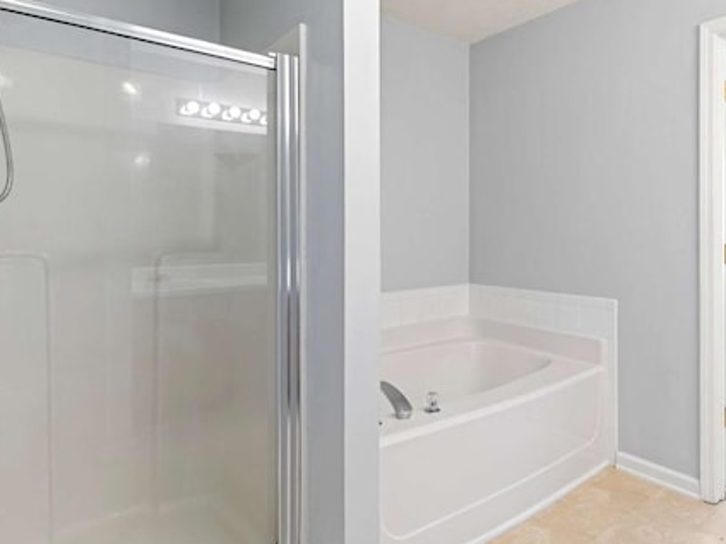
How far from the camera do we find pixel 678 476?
2.12 metres

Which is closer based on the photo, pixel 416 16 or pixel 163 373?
pixel 163 373

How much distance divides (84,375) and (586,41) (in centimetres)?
257

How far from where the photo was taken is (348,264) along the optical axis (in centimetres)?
145

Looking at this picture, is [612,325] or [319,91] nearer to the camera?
[319,91]

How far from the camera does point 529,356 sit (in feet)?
8.81

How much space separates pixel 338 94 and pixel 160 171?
582mm

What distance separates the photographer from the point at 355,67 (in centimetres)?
142

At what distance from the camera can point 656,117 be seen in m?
2.10

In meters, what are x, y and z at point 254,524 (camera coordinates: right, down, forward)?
(-0.33, 0.80, 1.71)

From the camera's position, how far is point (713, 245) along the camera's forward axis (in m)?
1.92

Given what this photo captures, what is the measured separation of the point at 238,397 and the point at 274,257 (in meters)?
0.48

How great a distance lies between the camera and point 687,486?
208 cm

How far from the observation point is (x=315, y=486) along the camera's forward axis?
163cm

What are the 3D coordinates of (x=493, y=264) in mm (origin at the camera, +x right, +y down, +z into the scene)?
(826, -51, 3044)

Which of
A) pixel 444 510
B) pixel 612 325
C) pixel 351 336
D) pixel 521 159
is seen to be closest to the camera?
pixel 351 336

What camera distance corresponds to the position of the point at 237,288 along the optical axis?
5.58 feet

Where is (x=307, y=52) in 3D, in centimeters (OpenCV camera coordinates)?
(-17, -71, 160)

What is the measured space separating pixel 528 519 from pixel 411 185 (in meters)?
1.82

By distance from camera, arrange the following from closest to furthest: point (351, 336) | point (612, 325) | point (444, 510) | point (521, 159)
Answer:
point (351, 336)
point (444, 510)
point (612, 325)
point (521, 159)

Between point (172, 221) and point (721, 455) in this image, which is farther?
point (721, 455)

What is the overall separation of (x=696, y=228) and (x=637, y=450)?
1098 mm

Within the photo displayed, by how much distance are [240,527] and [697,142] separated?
7.46ft
